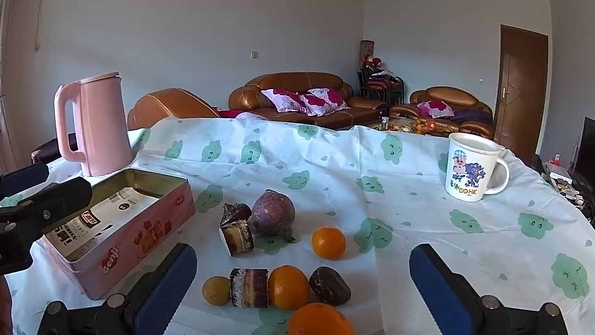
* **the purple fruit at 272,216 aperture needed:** 48 millimetres.
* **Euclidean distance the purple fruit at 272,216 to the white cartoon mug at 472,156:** 314 millimetres.
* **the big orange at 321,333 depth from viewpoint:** 142 millimetres.
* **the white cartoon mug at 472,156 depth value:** 340 millimetres.
